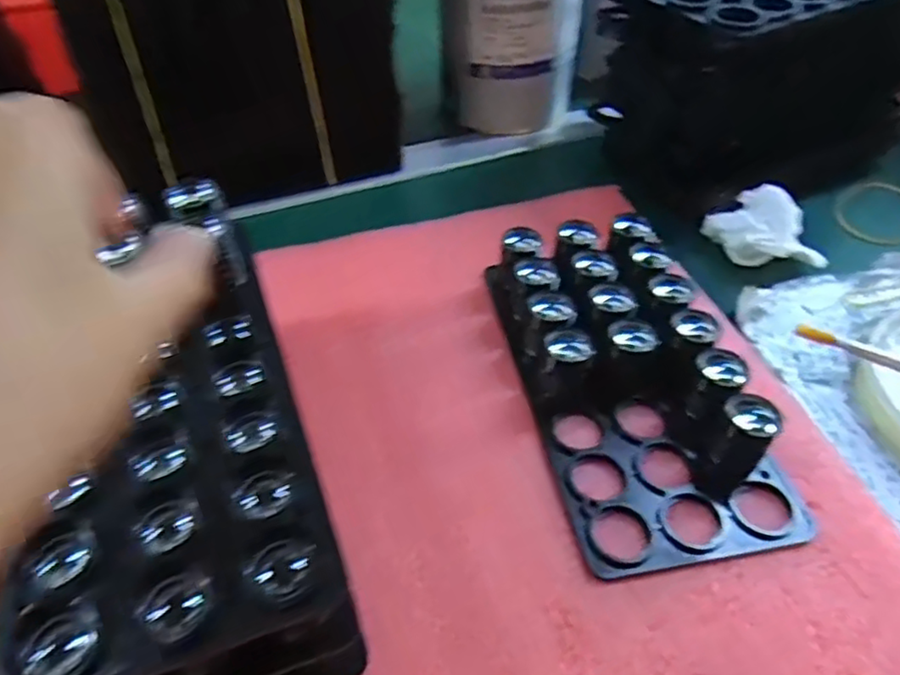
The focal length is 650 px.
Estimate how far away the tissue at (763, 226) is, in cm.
39.7
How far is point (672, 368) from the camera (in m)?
0.296
